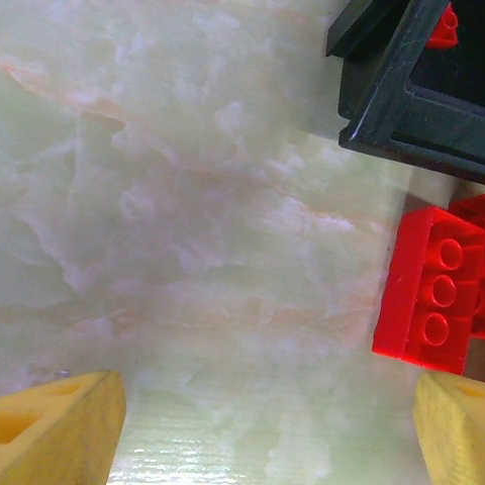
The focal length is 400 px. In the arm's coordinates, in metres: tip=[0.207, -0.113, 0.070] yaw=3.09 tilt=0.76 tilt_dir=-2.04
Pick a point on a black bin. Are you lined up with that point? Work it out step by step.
Black bin: at (466, 111)
Where the gripper would land, going straight down: (212, 344)
Error right in the image ~ 0.083 m
Error up in the image ~ 0.087 m
Image right, in the arm's axes = (cos(yaw), sin(yaw)) = (cos(3.09), sin(3.09)) = (-0.999, 0.052)
Image up, in the arm's axes = (-sin(yaw), cos(yaw)) = (-0.052, -0.999)
Move = error right * image right + error up * image up = 0.083 * (-0.999, 0.052) + 0.087 * (-0.052, -0.999) = (-0.087, -0.083) m
Goal = tip + move = (0.207, -0.113) + (-0.087, -0.083) = (0.120, -0.196) m
Distance to move = sqrt((-0.087)**2 + (-0.083)**2) = 0.120 m
Lined up (within 0.02 m)? 0.120 >= 0.02, so no
